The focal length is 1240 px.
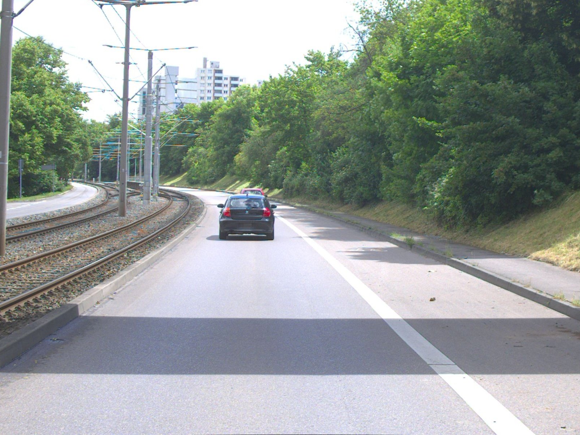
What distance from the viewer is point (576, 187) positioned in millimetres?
31170

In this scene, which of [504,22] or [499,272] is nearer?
[499,272]

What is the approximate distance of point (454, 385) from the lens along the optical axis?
10363 millimetres

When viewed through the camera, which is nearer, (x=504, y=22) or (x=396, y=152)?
(x=504, y=22)

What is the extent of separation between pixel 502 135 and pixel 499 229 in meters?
2.88

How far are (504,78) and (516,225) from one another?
4276 millimetres

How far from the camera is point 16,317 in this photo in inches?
630

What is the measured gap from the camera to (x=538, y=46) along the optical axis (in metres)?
34.1

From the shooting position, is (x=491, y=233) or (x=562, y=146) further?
(x=491, y=233)

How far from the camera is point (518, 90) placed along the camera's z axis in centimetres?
3102

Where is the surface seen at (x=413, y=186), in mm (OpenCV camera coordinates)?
(5196, -1273, 52237)

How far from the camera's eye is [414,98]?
43.9 metres

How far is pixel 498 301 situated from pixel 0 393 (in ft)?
33.7

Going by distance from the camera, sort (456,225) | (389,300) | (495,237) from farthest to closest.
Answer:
1. (456,225)
2. (495,237)
3. (389,300)

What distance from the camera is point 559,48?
31.3 meters

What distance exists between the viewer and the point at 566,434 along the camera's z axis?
827cm

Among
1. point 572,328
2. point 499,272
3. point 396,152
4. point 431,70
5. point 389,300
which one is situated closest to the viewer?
point 572,328

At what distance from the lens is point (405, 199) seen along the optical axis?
5282cm

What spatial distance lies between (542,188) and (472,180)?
1926mm

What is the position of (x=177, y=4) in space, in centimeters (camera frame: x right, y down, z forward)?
(-529, -994, 5820)

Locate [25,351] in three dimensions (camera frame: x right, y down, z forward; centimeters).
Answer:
(-245, 123, 1153)

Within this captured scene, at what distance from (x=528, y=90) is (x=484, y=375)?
2213 centimetres

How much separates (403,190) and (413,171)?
3.56 ft
